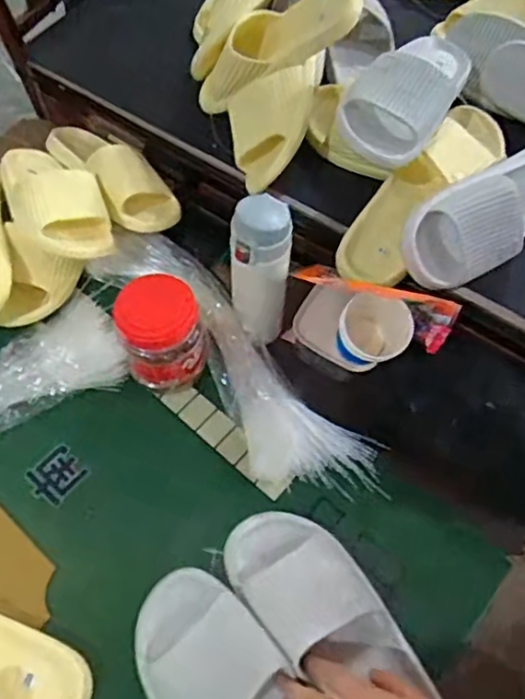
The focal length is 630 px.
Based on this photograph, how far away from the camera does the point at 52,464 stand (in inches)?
28.93

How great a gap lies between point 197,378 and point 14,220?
1.001ft

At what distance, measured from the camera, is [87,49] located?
1210 millimetres

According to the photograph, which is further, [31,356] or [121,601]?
[31,356]

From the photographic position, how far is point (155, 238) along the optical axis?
32.61 inches

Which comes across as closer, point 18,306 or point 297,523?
point 297,523

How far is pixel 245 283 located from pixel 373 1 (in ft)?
1.668

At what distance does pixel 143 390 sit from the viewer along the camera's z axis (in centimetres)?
77.2

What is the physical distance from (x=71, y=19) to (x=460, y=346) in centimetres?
96.0

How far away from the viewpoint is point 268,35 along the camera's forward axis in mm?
818

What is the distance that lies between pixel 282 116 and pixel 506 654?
25.48 inches

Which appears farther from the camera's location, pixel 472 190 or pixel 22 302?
pixel 22 302

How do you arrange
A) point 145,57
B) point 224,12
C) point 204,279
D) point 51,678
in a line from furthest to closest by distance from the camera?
point 145,57
point 224,12
point 204,279
point 51,678

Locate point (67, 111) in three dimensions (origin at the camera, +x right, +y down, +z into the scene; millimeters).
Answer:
(-310, -379, 981)

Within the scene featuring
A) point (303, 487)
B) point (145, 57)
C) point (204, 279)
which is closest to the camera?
point (303, 487)

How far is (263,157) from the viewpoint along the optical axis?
2.533 feet

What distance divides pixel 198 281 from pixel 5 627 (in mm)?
431

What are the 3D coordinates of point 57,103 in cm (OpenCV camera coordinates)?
(-32.4, -39.0, 97.4)

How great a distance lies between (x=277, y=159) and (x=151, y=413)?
0.351 meters

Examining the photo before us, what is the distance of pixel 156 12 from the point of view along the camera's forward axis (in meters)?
1.140

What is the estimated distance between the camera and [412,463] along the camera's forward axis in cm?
72.2

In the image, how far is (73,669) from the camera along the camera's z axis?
62.7 centimetres

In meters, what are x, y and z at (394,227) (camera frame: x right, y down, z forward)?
(0.158, -0.146, 0.738)
